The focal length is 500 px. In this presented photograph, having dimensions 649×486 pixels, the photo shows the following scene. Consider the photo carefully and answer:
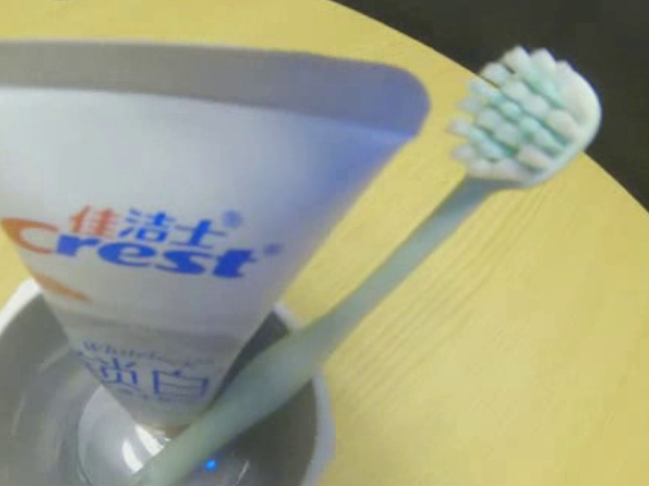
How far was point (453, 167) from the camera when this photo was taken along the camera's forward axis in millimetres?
305

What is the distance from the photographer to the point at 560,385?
231 millimetres

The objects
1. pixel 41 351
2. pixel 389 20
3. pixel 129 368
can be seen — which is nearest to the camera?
pixel 129 368

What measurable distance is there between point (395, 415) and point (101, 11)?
41.2cm

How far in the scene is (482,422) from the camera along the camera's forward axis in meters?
0.21

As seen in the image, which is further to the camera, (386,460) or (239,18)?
(239,18)

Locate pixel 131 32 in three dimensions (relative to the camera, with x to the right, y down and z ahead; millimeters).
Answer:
(-133, -198, 336)

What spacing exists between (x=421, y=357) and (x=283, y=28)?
0.30 m

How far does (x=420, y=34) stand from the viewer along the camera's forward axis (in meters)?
0.45

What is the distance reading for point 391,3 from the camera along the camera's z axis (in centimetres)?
45.0

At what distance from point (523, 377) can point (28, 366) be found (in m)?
0.22

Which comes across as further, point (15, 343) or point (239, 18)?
point (239, 18)

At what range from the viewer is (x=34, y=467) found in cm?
9.4

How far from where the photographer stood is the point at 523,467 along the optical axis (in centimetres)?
20.1

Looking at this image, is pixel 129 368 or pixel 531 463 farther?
pixel 531 463

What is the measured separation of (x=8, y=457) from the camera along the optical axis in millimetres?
83

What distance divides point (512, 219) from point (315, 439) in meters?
0.24

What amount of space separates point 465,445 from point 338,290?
102 mm

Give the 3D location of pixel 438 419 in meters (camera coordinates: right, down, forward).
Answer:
(0.056, 0.086, 0.206)

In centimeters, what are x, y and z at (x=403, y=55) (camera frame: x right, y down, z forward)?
(7.6, -17.6, 37.6)

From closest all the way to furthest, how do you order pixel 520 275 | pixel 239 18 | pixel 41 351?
pixel 41 351 → pixel 520 275 → pixel 239 18

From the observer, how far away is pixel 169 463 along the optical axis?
104 millimetres

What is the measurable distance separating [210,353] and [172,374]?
11 millimetres
